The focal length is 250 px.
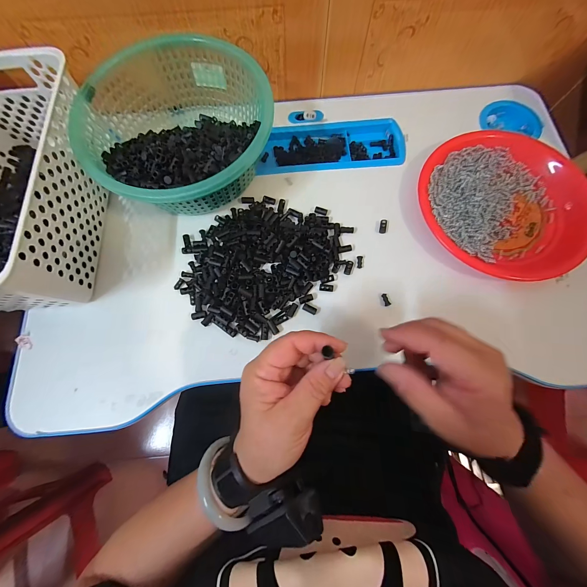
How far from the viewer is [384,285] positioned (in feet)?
1.082

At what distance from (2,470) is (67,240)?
118.2 centimetres

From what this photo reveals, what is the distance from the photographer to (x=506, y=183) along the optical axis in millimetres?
365

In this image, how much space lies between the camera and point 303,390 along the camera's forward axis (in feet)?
0.581

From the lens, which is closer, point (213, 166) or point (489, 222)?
point (213, 166)

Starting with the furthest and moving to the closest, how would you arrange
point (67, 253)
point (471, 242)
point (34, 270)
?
point (471, 242)
point (67, 253)
point (34, 270)

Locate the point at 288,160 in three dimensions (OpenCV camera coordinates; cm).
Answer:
(-0.8, -21.2, 40.2)

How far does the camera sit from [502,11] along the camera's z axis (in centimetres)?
34.5

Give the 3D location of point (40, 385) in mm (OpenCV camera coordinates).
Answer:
(-310, 112, 307)

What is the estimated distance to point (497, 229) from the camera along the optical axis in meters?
0.345

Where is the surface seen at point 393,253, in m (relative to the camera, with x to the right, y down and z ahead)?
(0.137, -0.055, 0.344)

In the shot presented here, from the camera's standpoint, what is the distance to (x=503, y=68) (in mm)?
414

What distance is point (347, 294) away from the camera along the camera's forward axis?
1.076 ft

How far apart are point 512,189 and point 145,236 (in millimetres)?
530

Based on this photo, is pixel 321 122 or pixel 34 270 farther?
pixel 321 122

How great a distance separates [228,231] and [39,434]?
327 mm

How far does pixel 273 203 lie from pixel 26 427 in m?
0.407

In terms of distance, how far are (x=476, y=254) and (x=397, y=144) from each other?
0.208 m

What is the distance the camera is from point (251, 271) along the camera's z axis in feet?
1.084

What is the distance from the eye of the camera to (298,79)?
0.400 m

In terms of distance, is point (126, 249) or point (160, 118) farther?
point (160, 118)

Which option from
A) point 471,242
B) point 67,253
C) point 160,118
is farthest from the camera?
point 160,118

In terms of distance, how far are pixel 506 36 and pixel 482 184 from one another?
23.2 centimetres
